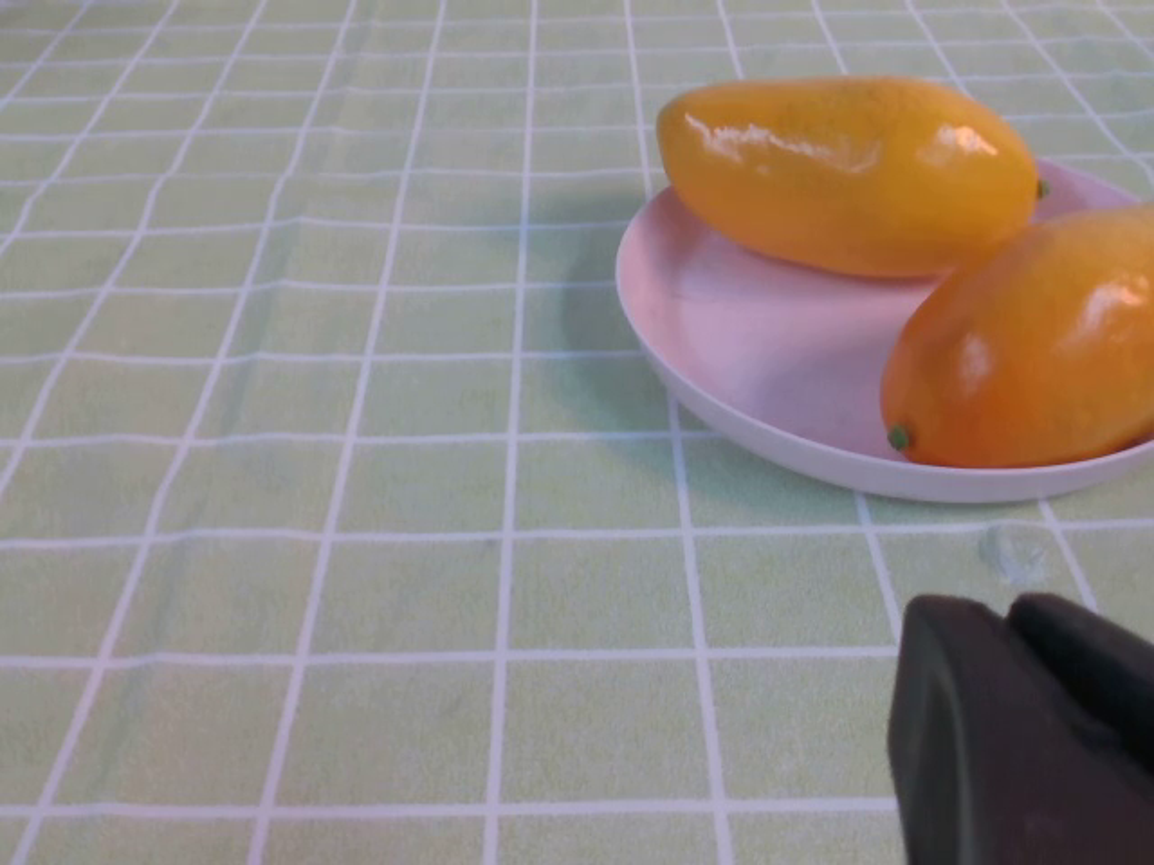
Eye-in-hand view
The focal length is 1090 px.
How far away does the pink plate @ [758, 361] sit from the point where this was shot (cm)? 34.3 centimeters
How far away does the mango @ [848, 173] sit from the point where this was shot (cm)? 33.6 centimeters
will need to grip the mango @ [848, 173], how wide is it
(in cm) 6.2 centimeters
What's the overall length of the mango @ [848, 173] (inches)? 4.5 inches
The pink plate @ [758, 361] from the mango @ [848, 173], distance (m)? 0.063 meters
